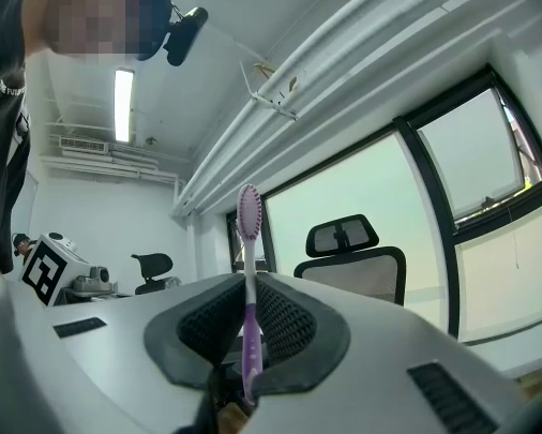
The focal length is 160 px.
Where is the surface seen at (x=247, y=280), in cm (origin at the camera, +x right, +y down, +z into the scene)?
(-1.6, 4.5, 11.1)

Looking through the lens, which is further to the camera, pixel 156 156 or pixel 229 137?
pixel 156 156

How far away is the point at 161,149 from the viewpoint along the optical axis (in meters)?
2.695

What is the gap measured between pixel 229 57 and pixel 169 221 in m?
3.054

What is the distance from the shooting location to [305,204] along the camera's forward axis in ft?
5.598

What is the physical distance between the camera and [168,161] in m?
2.872

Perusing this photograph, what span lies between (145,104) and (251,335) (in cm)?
298.7

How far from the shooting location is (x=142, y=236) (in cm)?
254.5

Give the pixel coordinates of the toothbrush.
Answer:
(250, 285)

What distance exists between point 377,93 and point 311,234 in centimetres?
103.1

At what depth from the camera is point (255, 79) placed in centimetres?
158.0

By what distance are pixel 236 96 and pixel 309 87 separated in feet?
5.449

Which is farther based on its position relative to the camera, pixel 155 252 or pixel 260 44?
pixel 155 252

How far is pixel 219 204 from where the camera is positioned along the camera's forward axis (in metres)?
2.507

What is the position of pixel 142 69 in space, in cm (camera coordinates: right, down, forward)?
(-159.8, -183.2, 114.6)

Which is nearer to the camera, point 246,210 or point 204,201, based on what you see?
point 246,210

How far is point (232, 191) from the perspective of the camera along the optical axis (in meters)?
2.149

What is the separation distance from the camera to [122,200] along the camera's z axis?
238.7 cm
